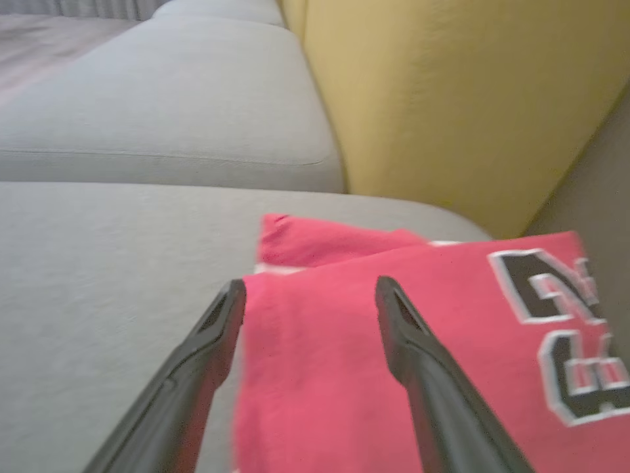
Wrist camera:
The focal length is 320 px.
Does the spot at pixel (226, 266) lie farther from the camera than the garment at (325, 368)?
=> Yes.
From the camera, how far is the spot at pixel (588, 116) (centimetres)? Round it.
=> ~42 cm.
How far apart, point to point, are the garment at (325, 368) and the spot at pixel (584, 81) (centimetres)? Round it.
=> ~47 cm.
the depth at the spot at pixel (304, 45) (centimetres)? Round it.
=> ~124 cm.
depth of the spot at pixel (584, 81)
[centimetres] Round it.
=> ~39 cm.
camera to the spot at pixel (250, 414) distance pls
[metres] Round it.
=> ~0.13 m.
